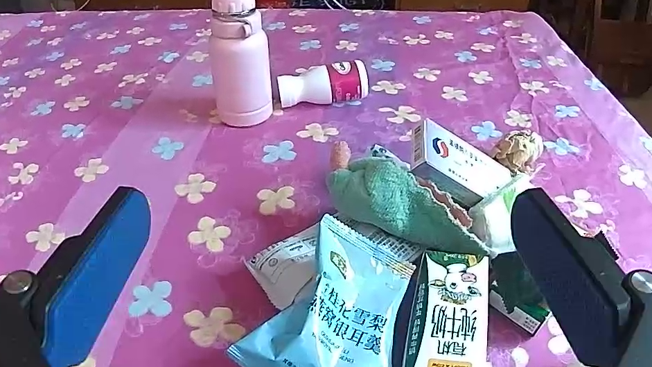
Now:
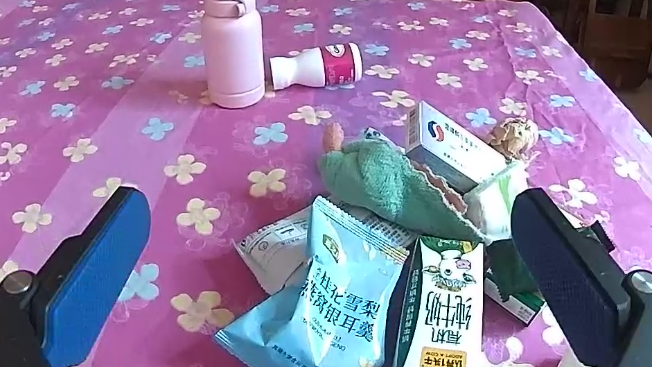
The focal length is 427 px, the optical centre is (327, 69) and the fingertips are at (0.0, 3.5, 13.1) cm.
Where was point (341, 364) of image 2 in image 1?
out of view
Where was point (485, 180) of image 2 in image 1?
[490, 194]
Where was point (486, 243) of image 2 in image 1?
[491, 256]
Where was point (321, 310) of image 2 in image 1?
[329, 325]
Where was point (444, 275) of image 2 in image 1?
[450, 289]
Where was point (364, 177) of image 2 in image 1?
[370, 194]
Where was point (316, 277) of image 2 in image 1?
[325, 292]
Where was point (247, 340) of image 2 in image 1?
[258, 354]
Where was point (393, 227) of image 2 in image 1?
[400, 242]
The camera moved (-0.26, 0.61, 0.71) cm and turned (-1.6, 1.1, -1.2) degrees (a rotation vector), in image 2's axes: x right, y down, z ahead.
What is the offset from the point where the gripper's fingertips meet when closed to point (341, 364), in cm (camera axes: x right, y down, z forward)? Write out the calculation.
In image 1: out of view, so can't triangulate
Estimated depth: about 19.5 cm
Right of the camera: about 0.8 cm
Down from the camera: about 16.3 cm
From the fingertips = (right, down, depth) - fingertips = (0.8, 16.3, 19.5) - (0.0, 3.5, 13.1) = (0.8, 12.8, 6.4) cm
If I closed now, would that point be between the fingertips? no
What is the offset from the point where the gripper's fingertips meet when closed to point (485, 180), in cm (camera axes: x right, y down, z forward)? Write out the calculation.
In image 1: (490, 194)
Lens distortion: too large to triangulate
Estimated depth: about 32.1 cm
Right of the camera: about 12.8 cm
Down from the camera: about 9.0 cm
From the fingertips = (right, down, depth) - fingertips = (12.8, 9.0, 32.1) - (0.0, 3.5, 13.1) = (12.8, 5.5, 19.0) cm
If I closed now, would that point be between the fingertips? no
